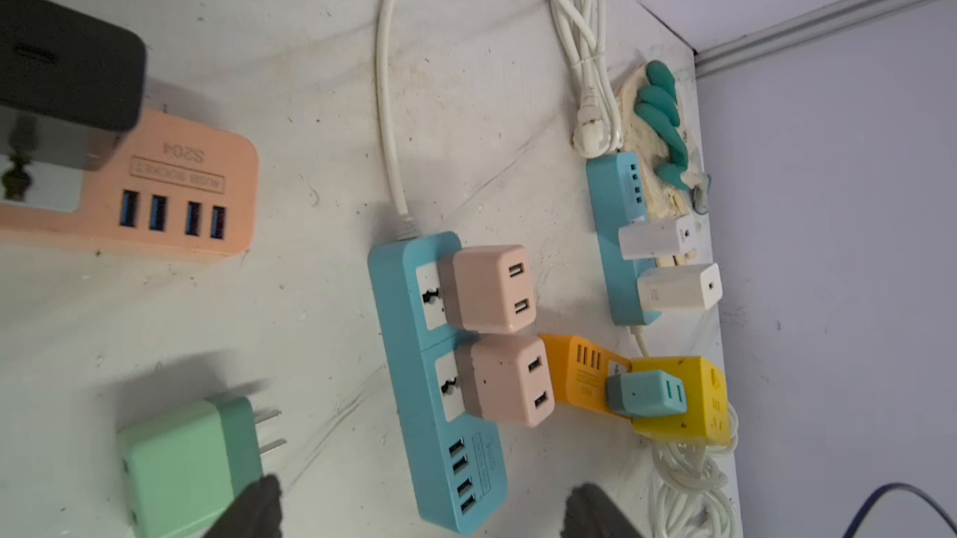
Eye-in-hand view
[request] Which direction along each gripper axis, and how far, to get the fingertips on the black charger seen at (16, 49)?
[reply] left: 10.1 centimeters, up: 7.4 centimeters and forward: 6.2 centimeters
